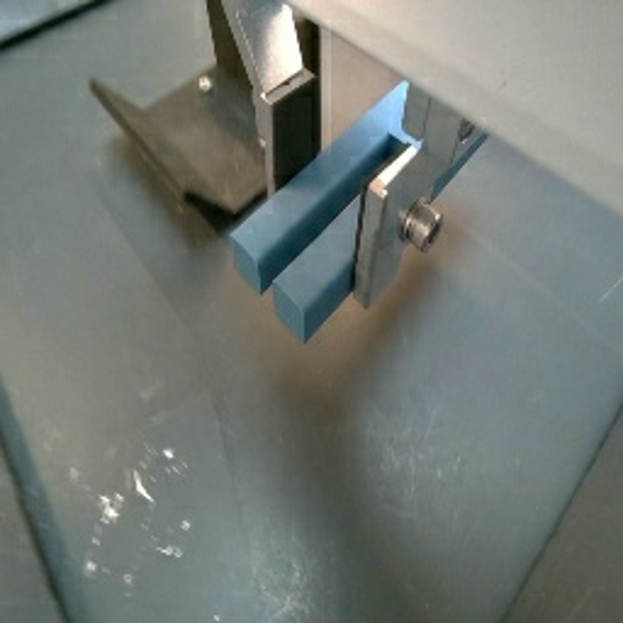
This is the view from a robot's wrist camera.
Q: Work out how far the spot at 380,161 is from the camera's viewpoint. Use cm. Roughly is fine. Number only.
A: 17
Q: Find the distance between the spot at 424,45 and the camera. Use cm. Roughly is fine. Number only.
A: 7
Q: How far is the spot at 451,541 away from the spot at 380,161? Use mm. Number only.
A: 127
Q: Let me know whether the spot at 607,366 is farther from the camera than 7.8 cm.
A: Yes
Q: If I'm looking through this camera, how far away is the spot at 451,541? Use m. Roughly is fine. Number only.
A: 0.16
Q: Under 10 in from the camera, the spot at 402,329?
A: Yes
